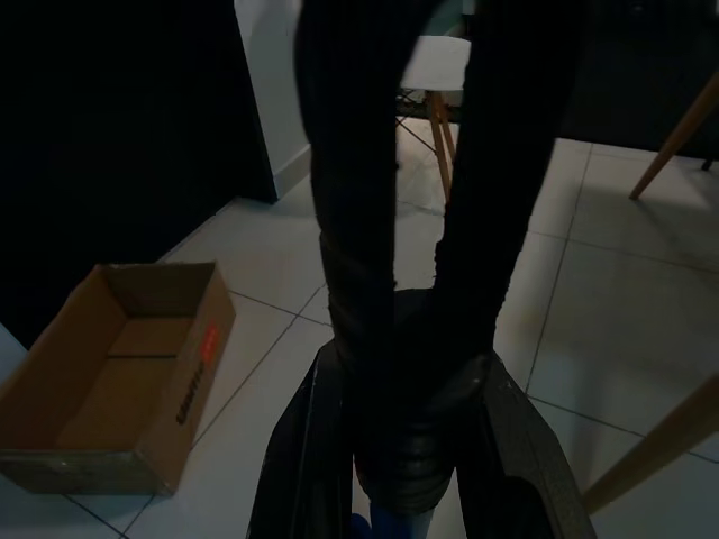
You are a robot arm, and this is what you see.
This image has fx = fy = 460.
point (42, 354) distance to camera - 88 cm.
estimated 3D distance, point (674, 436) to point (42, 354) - 106 cm.
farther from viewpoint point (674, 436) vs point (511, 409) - Point (674, 436).
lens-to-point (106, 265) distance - 104 cm.
